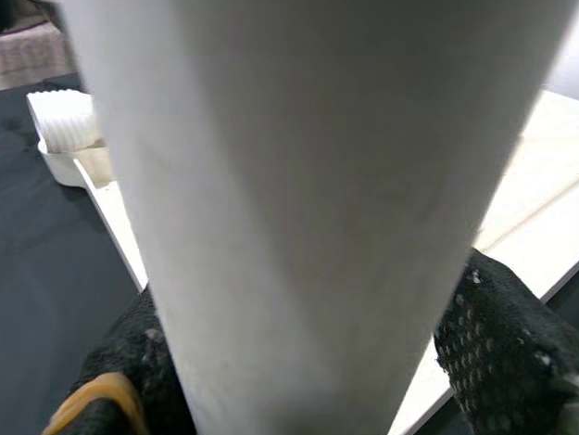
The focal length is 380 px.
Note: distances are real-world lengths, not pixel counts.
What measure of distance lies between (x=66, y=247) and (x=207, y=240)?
24.7 centimetres

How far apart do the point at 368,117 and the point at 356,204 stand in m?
0.011

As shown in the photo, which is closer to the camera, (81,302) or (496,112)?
(496,112)

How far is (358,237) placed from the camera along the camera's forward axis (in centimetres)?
5.2

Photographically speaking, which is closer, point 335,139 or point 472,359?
point 335,139

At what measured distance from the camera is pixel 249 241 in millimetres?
52

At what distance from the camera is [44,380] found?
0.185 m

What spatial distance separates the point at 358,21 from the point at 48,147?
31.9 cm

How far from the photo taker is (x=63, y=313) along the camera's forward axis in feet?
0.705

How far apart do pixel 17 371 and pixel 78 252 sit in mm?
84

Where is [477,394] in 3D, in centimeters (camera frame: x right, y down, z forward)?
(3.3, 3.1, 6.6)

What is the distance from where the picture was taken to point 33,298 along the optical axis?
0.726ft

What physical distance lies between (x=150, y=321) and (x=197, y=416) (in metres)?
0.018

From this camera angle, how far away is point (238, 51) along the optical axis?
0.045m

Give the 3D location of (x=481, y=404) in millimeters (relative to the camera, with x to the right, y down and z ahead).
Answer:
(33, 33, 65)

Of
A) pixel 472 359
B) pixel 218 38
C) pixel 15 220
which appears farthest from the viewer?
pixel 15 220

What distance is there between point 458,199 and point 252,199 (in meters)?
0.029

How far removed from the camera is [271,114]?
0.046m

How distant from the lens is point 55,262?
24.3cm

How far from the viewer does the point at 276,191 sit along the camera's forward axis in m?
0.049

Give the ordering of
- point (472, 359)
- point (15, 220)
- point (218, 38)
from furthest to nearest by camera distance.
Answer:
point (15, 220)
point (472, 359)
point (218, 38)

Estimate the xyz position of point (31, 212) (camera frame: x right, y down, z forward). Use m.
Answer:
(-0.196, -0.004, 0.280)

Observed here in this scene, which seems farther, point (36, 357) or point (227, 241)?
point (36, 357)
